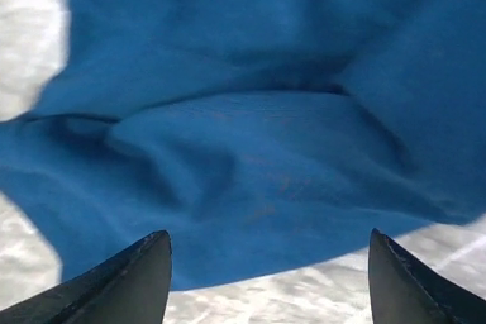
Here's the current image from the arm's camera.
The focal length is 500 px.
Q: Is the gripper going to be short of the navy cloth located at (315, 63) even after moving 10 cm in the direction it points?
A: No
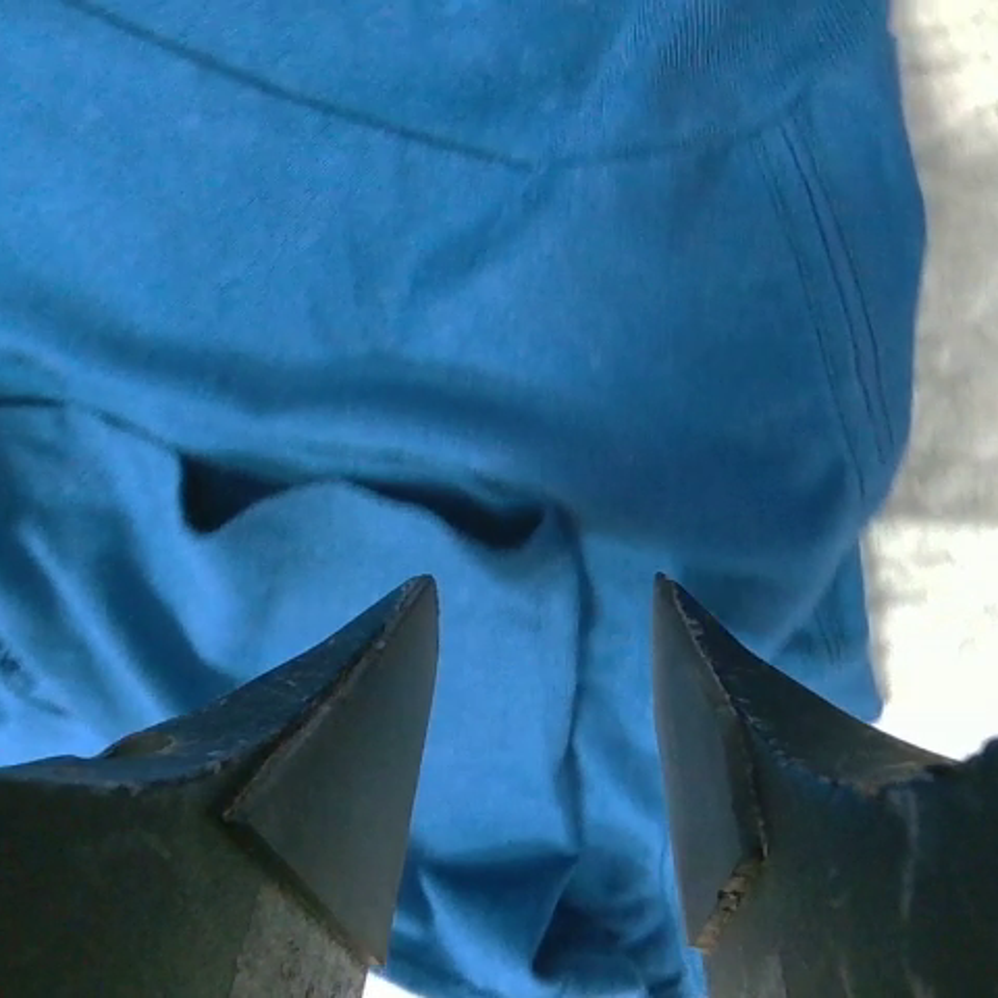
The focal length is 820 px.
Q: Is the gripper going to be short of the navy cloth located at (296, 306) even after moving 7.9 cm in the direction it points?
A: No
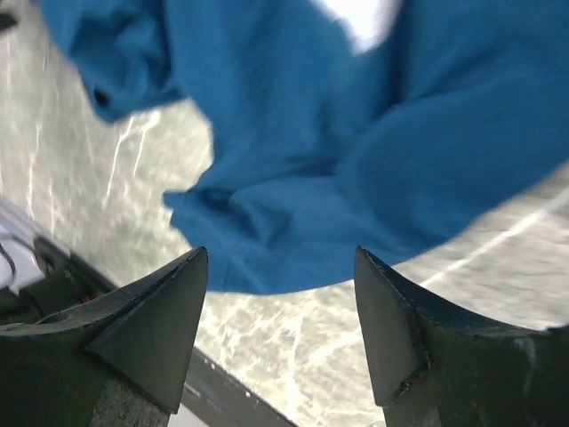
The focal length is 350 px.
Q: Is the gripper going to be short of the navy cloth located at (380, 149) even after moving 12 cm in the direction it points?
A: No
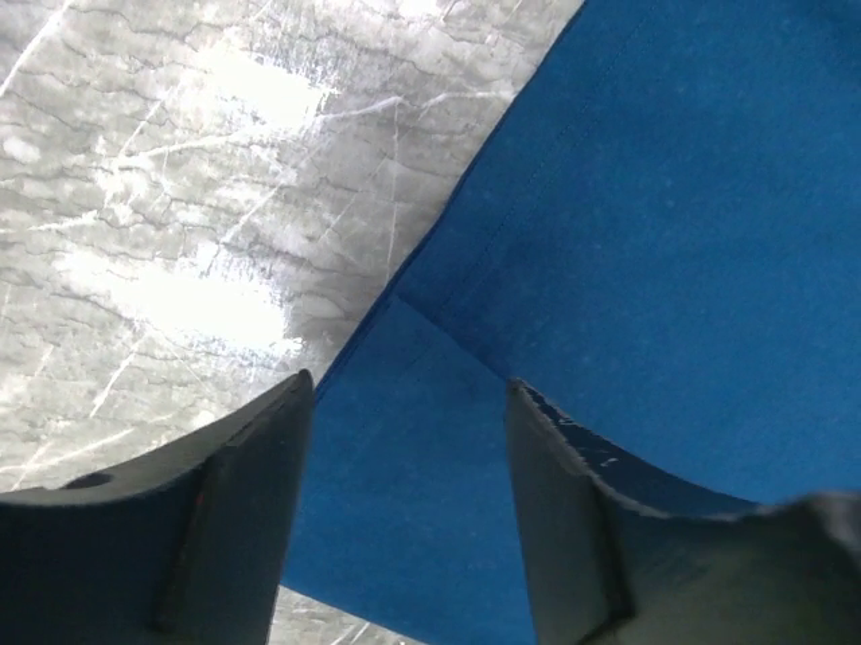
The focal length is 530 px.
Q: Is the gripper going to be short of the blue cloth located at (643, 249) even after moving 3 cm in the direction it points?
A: Yes
